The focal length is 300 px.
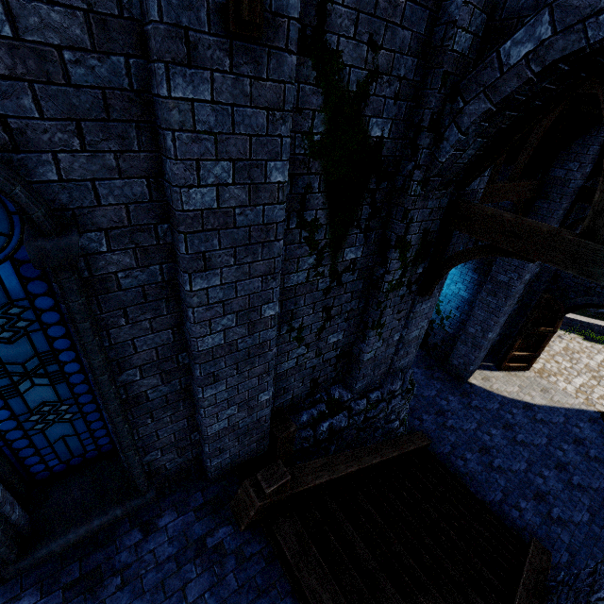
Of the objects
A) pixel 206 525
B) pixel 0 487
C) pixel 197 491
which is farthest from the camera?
pixel 197 491

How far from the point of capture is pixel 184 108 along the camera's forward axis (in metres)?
2.06

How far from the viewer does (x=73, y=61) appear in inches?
73.0

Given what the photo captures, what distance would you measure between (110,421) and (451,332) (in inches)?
436

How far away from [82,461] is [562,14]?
22.7ft

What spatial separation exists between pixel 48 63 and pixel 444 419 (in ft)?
36.9

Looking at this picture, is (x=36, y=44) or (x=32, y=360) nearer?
(x=36, y=44)

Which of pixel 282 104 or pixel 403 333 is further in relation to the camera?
pixel 403 333

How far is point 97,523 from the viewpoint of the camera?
3.59 m

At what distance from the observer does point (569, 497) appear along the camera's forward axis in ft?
26.2

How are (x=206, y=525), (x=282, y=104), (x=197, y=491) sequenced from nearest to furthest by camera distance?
(x=282, y=104) < (x=206, y=525) < (x=197, y=491)

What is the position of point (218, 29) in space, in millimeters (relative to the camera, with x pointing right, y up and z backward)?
(-540, 1761, -1953)

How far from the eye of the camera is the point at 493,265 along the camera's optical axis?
31.2 feet

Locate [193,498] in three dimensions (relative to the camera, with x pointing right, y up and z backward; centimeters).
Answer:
(-157, -287, -440)

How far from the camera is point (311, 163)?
3.18m

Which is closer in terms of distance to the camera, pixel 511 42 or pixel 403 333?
pixel 511 42

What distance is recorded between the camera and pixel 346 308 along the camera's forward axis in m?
4.88

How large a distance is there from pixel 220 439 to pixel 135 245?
2.89m

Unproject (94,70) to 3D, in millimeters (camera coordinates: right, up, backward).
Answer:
(-1321, 1477, -1926)

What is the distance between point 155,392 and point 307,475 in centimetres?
271

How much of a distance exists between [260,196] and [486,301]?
9391 mm

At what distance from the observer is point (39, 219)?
192cm

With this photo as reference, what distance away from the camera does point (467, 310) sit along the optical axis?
414 inches
